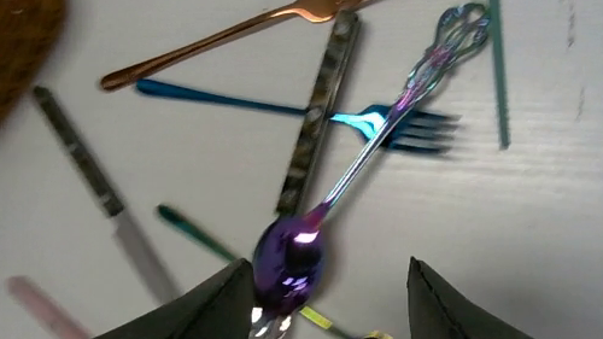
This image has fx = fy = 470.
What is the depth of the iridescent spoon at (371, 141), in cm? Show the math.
Physical span ~ 19.2 cm
Opposite edges: (259, 304), (466, 4)
Apparent span = sqrt((466 - 259)**2 + (304 - 4)**2) = 364 px
Depth = focal length * physical span / apparent span = 470 * 19.2 / 364 = 24.8 cm
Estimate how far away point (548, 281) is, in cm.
22.6
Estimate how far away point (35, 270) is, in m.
0.344
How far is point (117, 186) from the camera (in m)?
0.315
